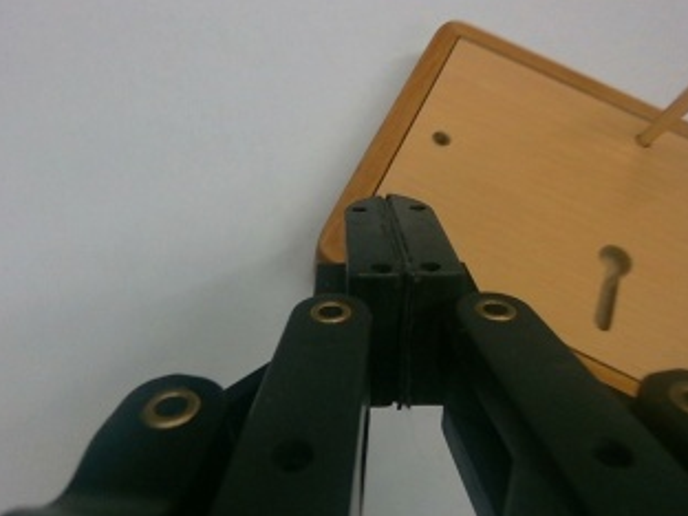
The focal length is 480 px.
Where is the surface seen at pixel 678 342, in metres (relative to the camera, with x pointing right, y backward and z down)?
(0.095, -0.133, 0.024)

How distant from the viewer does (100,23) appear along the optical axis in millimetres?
191

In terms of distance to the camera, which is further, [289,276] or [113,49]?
[113,49]

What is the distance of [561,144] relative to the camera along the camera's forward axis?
167 mm

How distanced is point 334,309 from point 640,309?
0.106 metres

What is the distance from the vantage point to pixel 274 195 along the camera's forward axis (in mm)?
165

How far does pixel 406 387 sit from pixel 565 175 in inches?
4.39

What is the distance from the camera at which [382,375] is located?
8.5 cm

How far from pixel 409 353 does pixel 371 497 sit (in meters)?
0.063

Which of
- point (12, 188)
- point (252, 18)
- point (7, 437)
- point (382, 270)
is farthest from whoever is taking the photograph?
point (252, 18)

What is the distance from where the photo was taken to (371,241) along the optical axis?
92 millimetres

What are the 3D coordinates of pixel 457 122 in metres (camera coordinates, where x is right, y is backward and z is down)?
(0.040, -0.166, -0.047)

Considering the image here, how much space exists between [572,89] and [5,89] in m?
0.207

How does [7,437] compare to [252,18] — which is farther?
[252,18]

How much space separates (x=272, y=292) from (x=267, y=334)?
14 mm

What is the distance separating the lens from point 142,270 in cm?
14.7

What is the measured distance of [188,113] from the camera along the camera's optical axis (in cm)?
17.6

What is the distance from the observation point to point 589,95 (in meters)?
0.180

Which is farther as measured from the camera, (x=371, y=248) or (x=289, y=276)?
(x=289, y=276)

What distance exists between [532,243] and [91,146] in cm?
14.9

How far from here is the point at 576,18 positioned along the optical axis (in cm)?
23.5

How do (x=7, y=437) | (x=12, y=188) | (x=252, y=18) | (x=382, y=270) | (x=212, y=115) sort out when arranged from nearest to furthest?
(x=382, y=270) < (x=7, y=437) < (x=12, y=188) < (x=212, y=115) < (x=252, y=18)

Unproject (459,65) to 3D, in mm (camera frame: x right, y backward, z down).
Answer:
(43, -178, -72)
